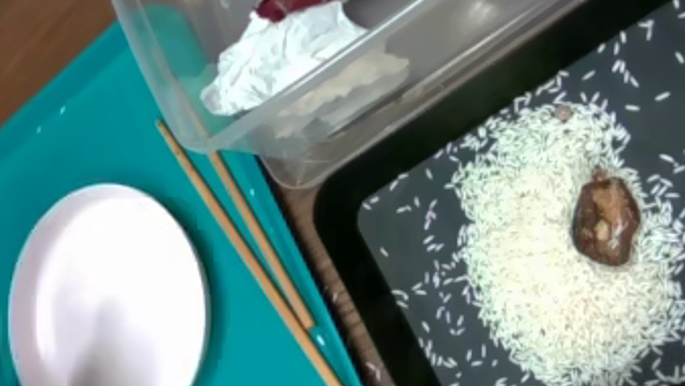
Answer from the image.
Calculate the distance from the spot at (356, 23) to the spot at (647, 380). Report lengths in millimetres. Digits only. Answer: 254
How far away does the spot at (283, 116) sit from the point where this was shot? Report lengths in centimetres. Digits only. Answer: 35.0
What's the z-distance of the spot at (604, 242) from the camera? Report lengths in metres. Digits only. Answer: 0.337
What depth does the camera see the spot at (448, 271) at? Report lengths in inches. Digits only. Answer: 14.8
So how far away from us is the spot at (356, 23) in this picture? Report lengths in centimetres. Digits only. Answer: 41.1
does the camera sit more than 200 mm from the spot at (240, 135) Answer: Yes
